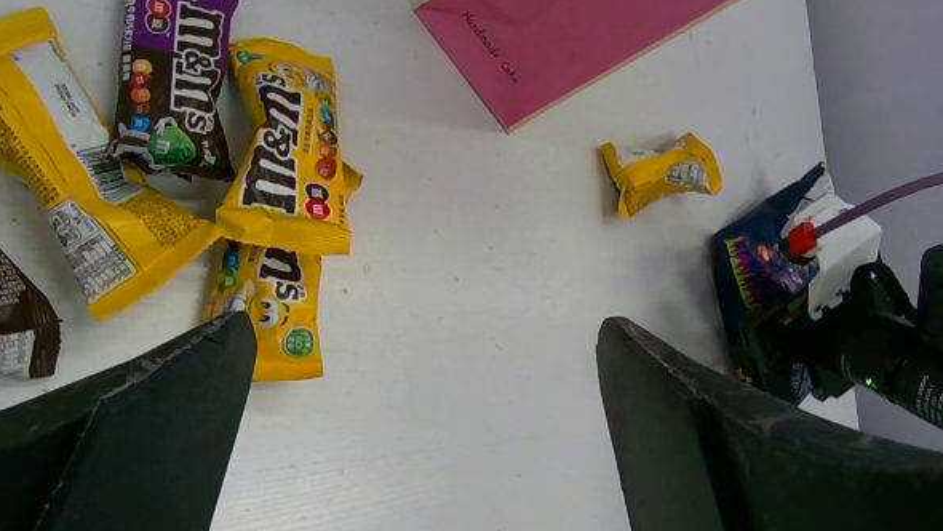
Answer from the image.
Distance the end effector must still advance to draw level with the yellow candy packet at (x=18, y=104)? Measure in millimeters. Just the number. 132
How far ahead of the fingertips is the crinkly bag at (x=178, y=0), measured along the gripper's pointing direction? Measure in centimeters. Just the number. 21.5
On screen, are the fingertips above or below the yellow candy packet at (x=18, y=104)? below
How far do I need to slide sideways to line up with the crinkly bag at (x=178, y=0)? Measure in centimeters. left 13.0
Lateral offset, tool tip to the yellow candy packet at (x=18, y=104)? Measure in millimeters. left 175
